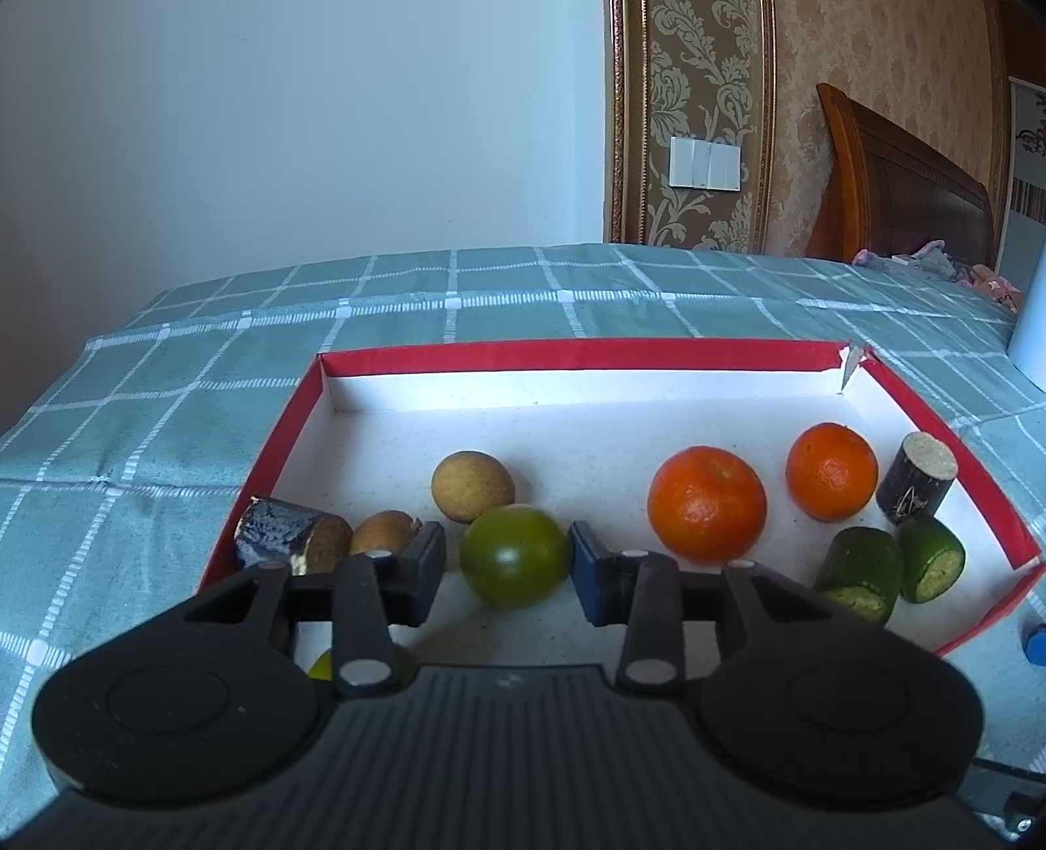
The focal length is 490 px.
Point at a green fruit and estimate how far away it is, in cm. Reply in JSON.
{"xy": [514, 550], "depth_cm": 13.0}
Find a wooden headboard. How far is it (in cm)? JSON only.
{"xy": [895, 196], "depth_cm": 89.1}
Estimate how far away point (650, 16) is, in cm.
56.1
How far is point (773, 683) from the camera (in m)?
0.05
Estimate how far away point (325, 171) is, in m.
0.62
